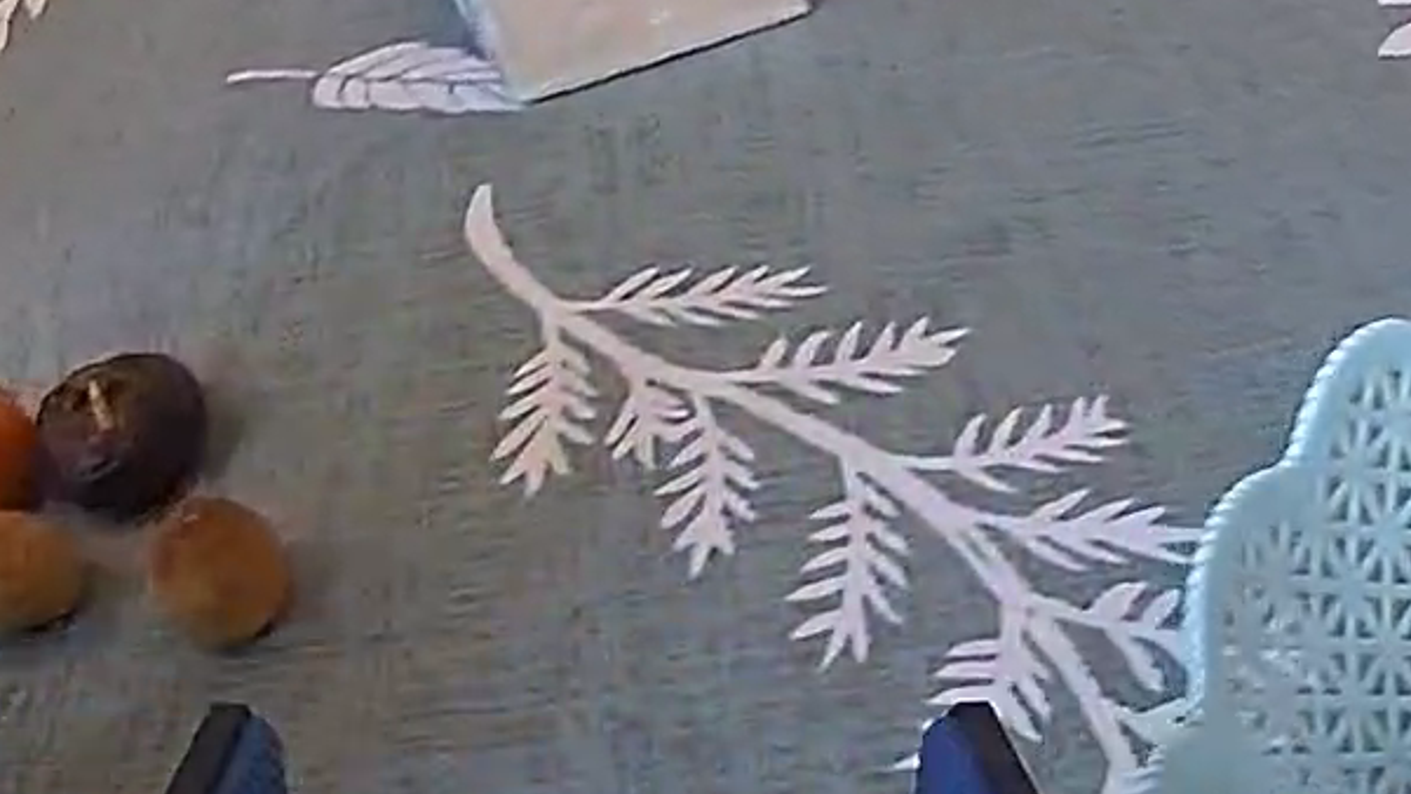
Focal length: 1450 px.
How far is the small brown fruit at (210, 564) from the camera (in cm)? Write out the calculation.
True span ≈ 2.8 cm
Edge pixels: (160, 524), (275, 617)
Span in pixels = sqrt((275 - 160)^2 + (617 - 524)^2) = 148 px
Depth = focal length * true span / span in pixels = 1450 * 2.8 / 148 = 27.4 cm
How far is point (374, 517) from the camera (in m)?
0.283
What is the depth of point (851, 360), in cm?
29.0
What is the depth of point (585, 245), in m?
0.336
